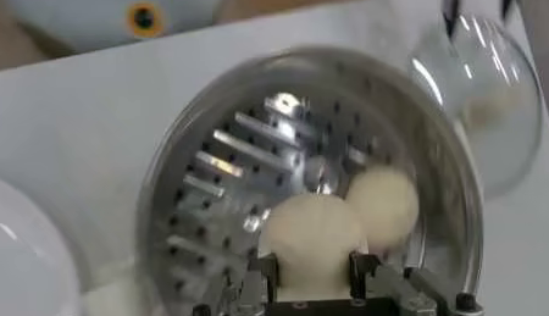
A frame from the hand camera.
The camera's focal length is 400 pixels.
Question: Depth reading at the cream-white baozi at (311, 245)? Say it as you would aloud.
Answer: Two hundred twenty-six millimetres.

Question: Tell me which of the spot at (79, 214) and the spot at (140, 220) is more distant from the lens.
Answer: The spot at (79, 214).

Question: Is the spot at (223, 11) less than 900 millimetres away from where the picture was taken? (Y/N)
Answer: N.

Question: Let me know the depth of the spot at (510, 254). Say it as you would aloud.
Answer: Six hundred forty-five millimetres.

